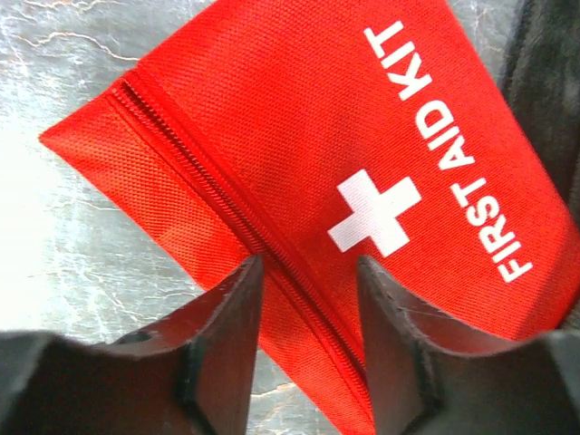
**Question:** Which is at a greater distance from the camera, pixel (278,401) or pixel (5,60)?
**Answer:** pixel (278,401)

**Question:** Which is at a greater distance from the camera, pixel (179,20) or pixel (314,361)?
**Answer:** pixel (314,361)

**Question:** Which is at a greater distance from the camera, pixel (480,236) or pixel (182,33)?
**Answer:** pixel (480,236)

